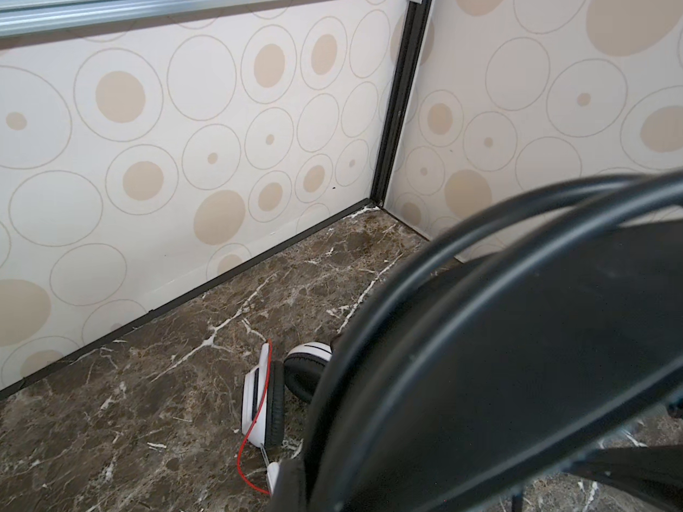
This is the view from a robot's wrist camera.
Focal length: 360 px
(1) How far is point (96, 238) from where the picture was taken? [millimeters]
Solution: 500 mm
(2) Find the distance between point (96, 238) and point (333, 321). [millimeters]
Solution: 388 mm
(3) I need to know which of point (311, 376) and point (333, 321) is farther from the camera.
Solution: point (333, 321)
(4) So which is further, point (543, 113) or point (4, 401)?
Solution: point (543, 113)
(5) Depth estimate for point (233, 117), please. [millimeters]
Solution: 563 mm
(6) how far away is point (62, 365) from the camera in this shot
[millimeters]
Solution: 518 mm
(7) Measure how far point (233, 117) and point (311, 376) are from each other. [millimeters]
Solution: 383 mm
